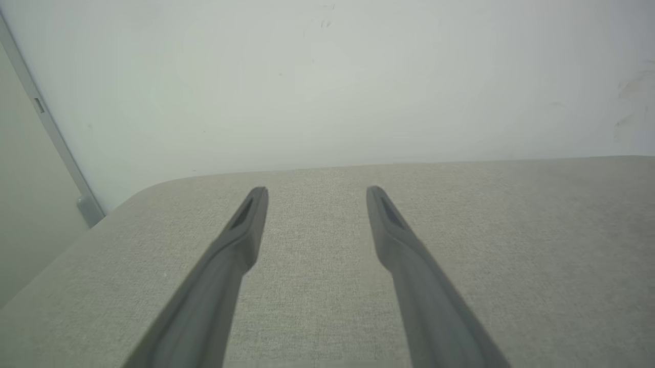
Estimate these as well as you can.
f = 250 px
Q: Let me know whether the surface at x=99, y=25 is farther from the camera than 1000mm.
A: nope
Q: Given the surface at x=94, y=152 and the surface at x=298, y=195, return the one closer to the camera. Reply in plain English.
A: Weighing the surface at x=94, y=152 against the surface at x=298, y=195 for camera distance, the nearer is the surface at x=298, y=195.
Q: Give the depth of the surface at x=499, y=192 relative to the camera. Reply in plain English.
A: The surface at x=499, y=192 appears at a camera distance of 355mm.
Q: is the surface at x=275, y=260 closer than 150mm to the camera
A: nope
